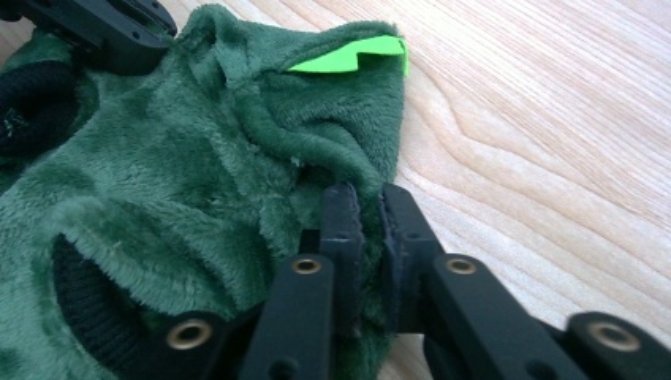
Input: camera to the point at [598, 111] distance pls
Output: 5.1 inches
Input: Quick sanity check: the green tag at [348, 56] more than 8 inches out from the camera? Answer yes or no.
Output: no
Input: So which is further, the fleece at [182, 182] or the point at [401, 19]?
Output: the point at [401, 19]
